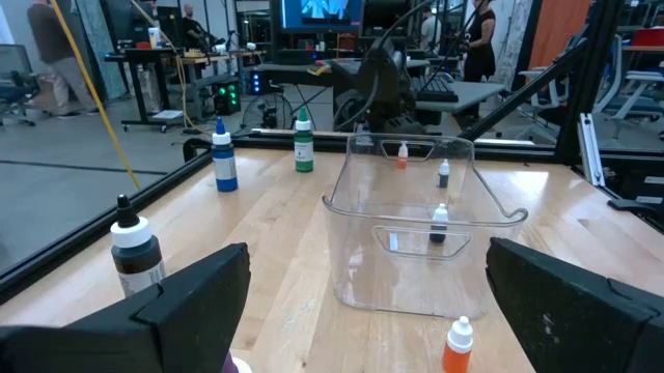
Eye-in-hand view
end effector tip to the container seen at (399, 274) distance:
7.1 in
fingertip advance needed to reach the orange bottle seen at (460, 336):
3.5 in
sideways and up-down TCP shift to the orange bottle seen at (460, 336):
3.0 in right, 4.8 in down
